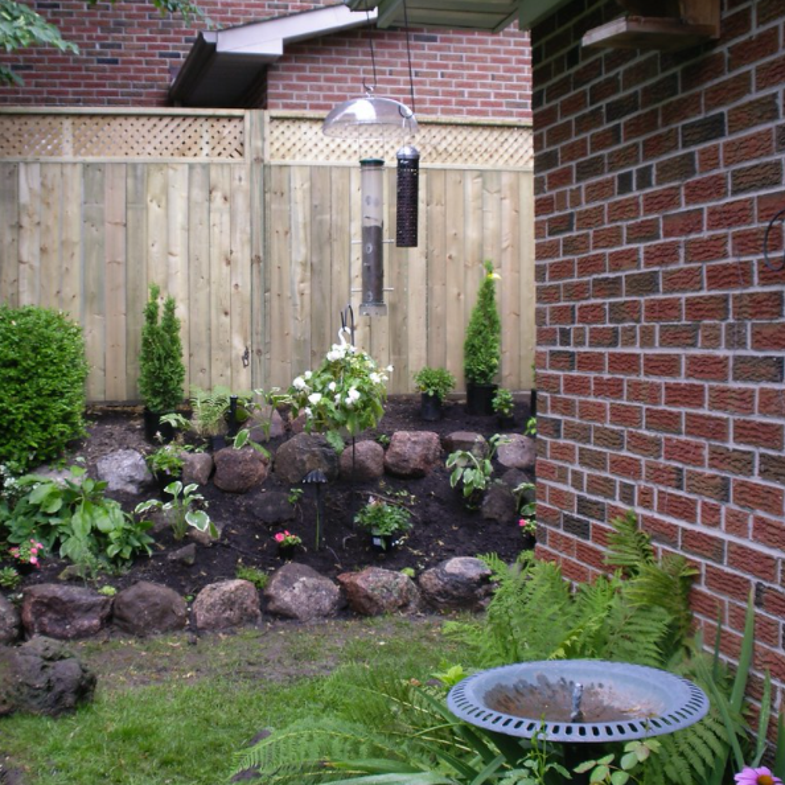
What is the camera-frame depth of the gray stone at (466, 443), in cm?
743.8
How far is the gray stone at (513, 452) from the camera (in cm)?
732.8
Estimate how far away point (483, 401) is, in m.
8.242
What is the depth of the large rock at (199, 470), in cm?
700.0
